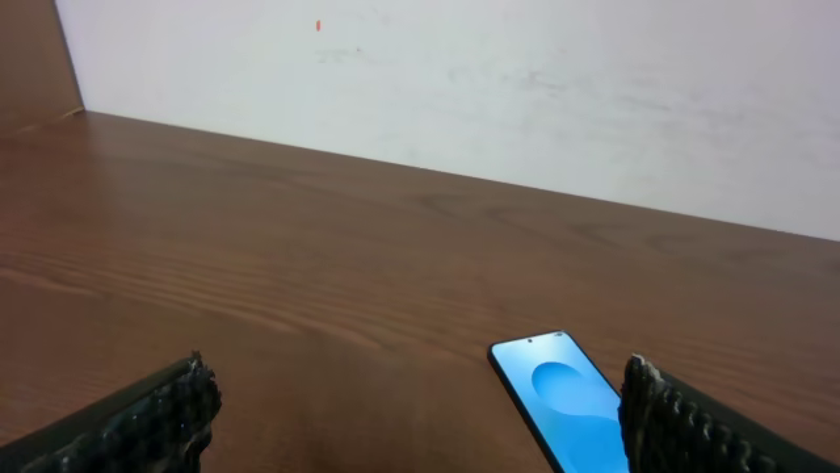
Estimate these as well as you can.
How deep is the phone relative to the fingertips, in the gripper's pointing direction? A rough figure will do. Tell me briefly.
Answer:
6 inches forward.
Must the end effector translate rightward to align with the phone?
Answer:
Yes.
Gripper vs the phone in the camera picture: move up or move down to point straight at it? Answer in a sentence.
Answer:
Move the hand down.
